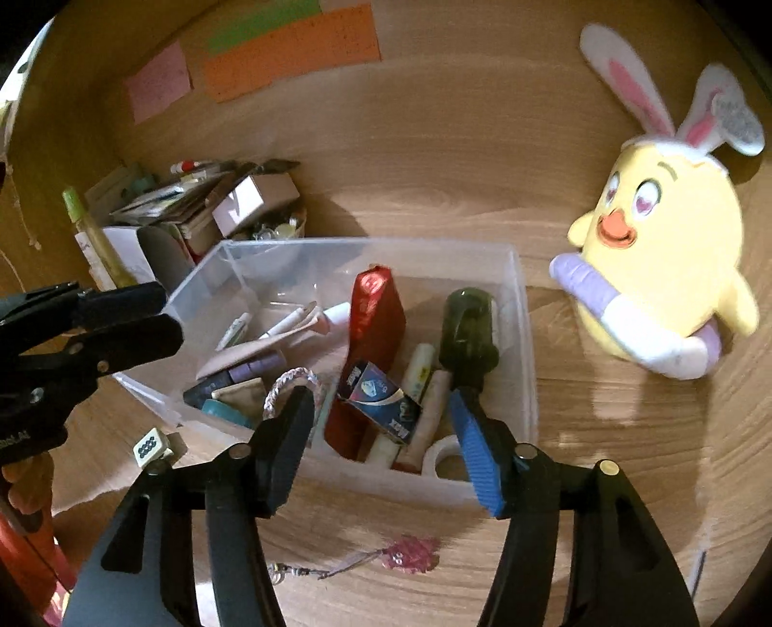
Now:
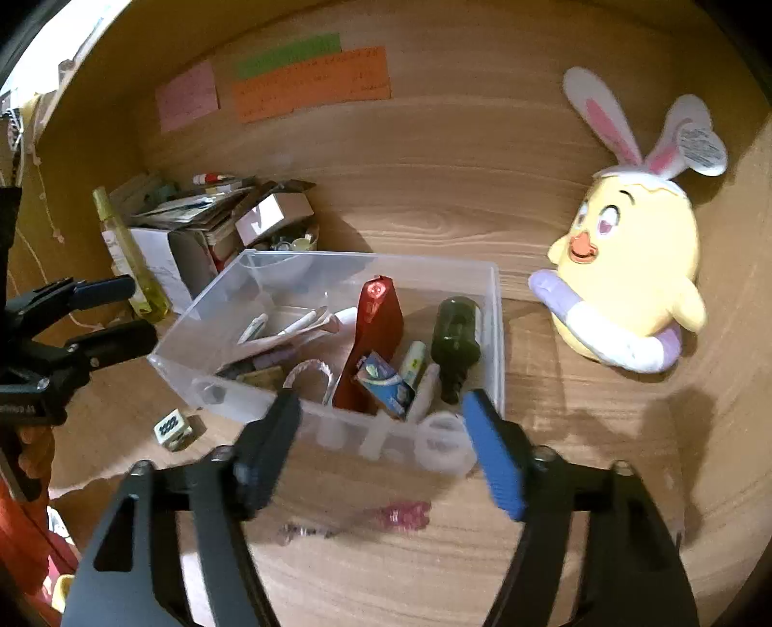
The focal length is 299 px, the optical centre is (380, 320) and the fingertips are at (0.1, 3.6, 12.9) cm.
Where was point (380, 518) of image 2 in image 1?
[383, 559]
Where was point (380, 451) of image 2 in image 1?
[381, 481]
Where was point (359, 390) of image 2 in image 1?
[353, 414]
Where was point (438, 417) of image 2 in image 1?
[448, 439]
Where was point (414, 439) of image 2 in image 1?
[421, 467]
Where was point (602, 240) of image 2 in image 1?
[641, 221]
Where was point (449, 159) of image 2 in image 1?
[452, 127]
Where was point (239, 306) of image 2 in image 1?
[218, 304]
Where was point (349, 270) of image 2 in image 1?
[341, 258]
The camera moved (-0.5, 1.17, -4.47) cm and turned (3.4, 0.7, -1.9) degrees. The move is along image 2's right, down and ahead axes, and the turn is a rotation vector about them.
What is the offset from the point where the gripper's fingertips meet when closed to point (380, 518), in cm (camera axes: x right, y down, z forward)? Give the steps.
In image 1: (383, 559)
Lens distortion: too large to triangulate
Depth ≈ 16.6 cm
Right of the camera ≈ 0.0 cm
Down from the camera ≈ 13.1 cm
Offset = (right, down, depth) - fingertips = (0.0, 13.1, 16.6) - (0.1, 3.6, 12.9) = (-0.1, 9.5, 3.7) cm
Would the fingertips close on that exact spot? no
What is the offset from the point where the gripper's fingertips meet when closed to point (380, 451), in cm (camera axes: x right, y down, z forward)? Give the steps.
In image 1: (381, 481)
Lens distortion: too large to triangulate
Depth ≈ 17.7 cm
Right of the camera ≈ 0.0 cm
Down from the camera ≈ 8.3 cm
Offset = (right, down, depth) - fingertips = (0.0, 8.3, 17.7) - (0.1, 3.6, 12.9) = (-0.1, 4.7, 4.8) cm
Would the fingertips close on that exact spot? no
